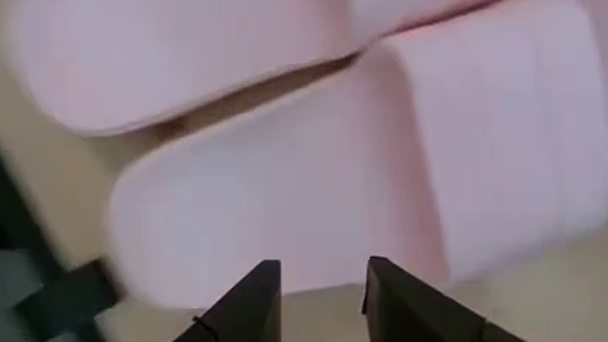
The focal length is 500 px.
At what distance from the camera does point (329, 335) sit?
0.232 meters

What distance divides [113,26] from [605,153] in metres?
0.188

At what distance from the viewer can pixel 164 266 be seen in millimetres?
228

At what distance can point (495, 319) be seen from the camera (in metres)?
0.231

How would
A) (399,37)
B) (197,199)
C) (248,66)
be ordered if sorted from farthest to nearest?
(197,199), (248,66), (399,37)

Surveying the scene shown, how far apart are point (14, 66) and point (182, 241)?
10.4 cm

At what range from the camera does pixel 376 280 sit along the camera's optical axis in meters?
0.093

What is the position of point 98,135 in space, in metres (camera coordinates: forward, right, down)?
(0.203, -0.086, -0.015)

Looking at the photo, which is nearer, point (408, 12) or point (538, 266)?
point (408, 12)

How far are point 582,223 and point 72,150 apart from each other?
8.28 inches

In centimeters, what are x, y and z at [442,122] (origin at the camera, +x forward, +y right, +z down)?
(15.7, 4.2, -1.5)

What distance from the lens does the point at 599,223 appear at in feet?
0.579

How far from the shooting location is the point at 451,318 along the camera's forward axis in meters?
0.075

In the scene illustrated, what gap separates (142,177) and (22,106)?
65mm

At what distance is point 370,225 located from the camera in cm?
22.5

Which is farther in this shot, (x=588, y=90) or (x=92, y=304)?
(x=92, y=304)

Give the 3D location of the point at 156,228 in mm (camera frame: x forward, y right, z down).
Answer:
(226, -69, 27)

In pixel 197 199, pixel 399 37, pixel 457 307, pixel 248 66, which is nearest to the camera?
pixel 457 307

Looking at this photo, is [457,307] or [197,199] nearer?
[457,307]

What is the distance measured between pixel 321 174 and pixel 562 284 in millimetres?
121

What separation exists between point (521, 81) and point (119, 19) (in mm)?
153

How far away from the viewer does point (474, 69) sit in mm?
156

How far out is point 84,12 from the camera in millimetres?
202
